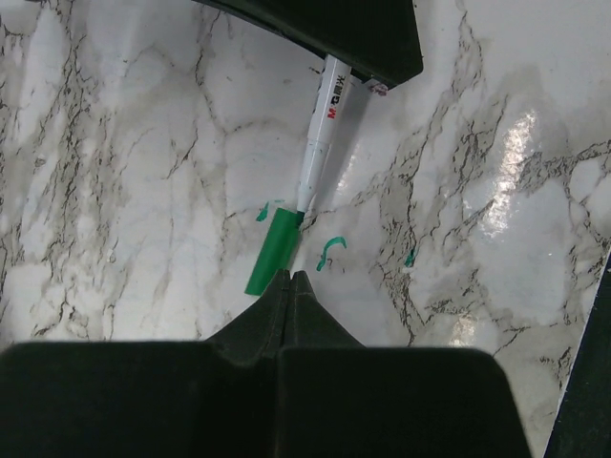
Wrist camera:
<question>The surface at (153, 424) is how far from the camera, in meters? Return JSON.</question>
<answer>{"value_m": 0.031}</answer>
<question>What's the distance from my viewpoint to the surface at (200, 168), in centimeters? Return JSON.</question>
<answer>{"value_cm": 18.3}</answer>
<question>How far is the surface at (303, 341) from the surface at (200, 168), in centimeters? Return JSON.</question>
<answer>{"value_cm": 12.7}</answer>
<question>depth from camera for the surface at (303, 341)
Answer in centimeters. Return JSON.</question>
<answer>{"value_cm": 8.2}</answer>
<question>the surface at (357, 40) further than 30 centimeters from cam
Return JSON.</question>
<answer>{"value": false}</answer>
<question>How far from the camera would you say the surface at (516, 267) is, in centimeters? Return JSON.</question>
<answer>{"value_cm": 15.4}</answer>
